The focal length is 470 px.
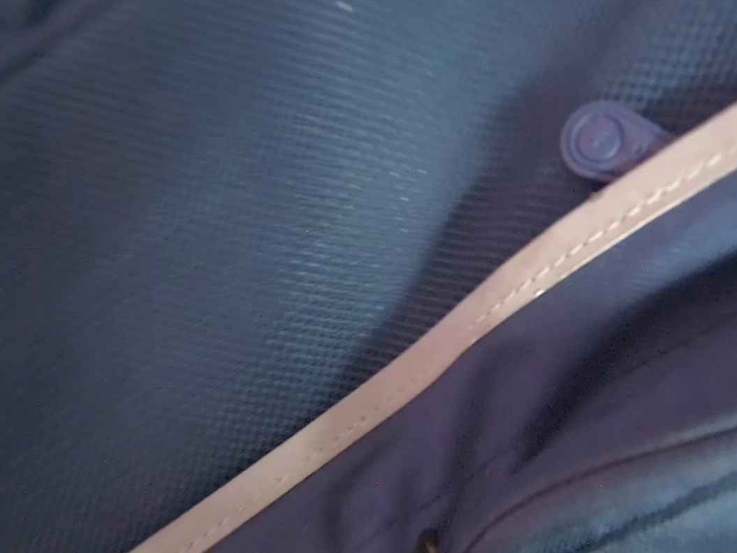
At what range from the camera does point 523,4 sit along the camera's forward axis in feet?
0.24

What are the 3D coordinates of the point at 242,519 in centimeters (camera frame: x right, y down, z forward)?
(-2.6, 5.0, 10.9)

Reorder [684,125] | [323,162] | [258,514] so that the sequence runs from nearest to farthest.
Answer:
1. [684,125]
2. [323,162]
3. [258,514]

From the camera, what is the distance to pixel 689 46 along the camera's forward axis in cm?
6.2

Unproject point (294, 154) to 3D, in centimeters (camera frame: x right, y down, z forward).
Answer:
(-1.2, -2.1, 8.9)

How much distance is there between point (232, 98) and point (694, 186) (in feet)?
0.26

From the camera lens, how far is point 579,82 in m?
0.07

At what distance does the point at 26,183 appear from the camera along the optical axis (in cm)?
10.6

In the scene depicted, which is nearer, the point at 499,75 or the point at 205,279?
the point at 499,75

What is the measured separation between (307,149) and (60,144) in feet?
0.16

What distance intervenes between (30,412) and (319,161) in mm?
82

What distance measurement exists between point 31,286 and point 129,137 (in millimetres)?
37

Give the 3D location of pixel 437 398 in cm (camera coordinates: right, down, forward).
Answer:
(1.5, 2.4, 9.5)

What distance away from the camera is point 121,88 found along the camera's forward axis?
97 mm

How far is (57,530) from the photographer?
11.8cm

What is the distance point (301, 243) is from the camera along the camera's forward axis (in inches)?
3.68

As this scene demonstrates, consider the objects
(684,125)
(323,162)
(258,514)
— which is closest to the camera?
(684,125)

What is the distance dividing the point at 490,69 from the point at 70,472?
0.12 m

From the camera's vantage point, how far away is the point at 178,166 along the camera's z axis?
9.6cm

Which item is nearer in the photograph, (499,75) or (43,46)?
(499,75)

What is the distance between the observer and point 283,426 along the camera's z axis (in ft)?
0.35
